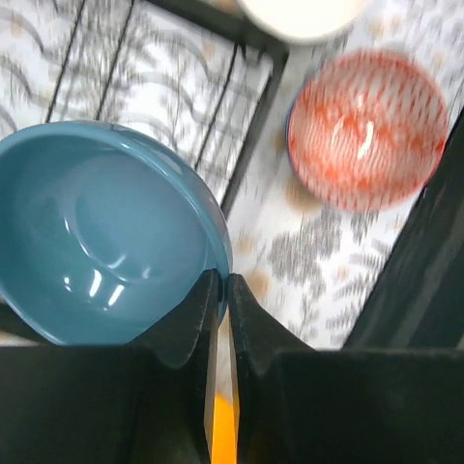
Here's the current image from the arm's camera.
If the photo were mistakenly rotated 180 degrees and then flipped top-to-bottom, which side of centre would the red bowl at column 367, row 126 be on, left or right?
=> left
If the blue-inside bowl at column 97, row 229 were dragged vertically to the bottom of the photo, would the bottom-right quarter contain it?
=> no
